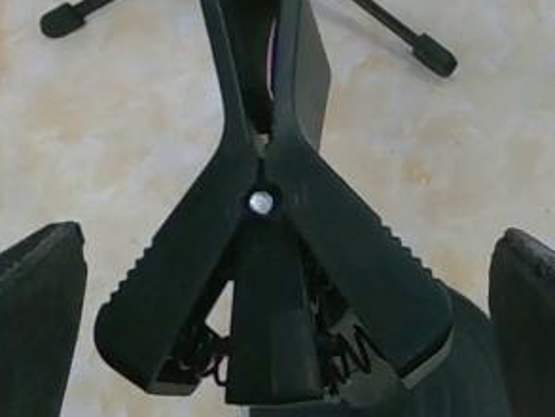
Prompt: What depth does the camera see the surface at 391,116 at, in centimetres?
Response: 38.1 centimetres

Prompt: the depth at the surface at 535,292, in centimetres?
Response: 12.2 centimetres

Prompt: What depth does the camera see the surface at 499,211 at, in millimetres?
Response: 356 millimetres

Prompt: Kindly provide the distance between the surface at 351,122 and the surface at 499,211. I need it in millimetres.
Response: 79 millimetres

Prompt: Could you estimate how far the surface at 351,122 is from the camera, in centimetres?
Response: 38.5 centimetres

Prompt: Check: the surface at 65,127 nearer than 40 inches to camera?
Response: yes

